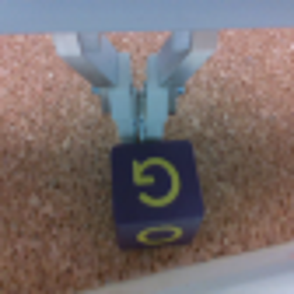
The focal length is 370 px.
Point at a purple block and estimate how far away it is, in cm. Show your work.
Pixel: (155, 190)
Endpoints: (113, 194), (197, 194)
Span in the image = 197 - 113 = 84 px
True span ≈ 3.3 cm
Depth = focal length · true span / span in the image = 370 · 3.3 / 84 = 14.5 cm
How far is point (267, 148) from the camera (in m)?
0.201
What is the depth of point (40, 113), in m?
0.207
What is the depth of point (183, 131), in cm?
20.5
